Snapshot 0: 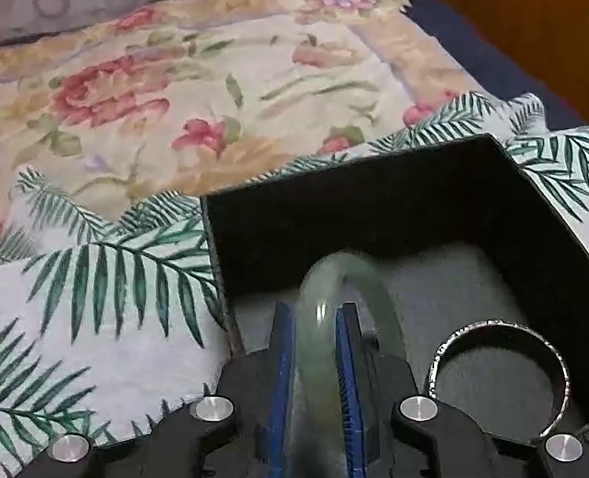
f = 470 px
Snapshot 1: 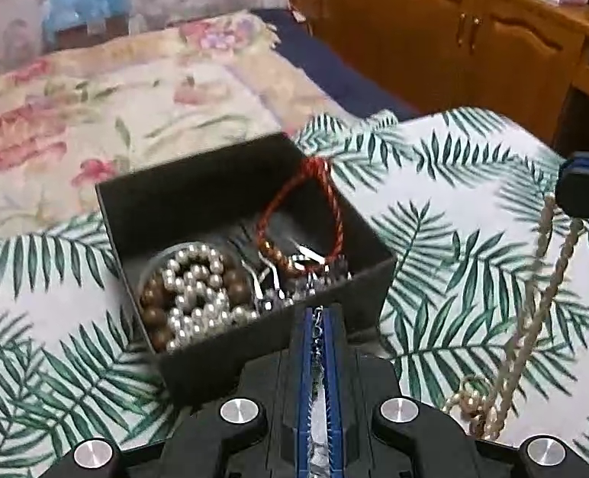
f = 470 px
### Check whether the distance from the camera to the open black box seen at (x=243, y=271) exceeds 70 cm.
No.

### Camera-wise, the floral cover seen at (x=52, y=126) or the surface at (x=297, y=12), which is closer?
The floral cover seen at (x=52, y=126).

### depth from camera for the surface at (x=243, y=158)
29.8 cm.

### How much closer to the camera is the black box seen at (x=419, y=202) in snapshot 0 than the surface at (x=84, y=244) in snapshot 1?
10.2 cm.

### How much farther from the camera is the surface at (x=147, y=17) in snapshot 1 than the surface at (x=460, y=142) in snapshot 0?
164.6 cm.

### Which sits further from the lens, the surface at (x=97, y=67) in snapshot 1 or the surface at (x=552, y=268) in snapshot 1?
The surface at (x=97, y=67) in snapshot 1.

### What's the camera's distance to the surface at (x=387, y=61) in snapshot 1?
170.1 cm.

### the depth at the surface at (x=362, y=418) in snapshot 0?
8.5 cm.

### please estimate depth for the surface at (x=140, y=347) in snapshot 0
19.7 cm.

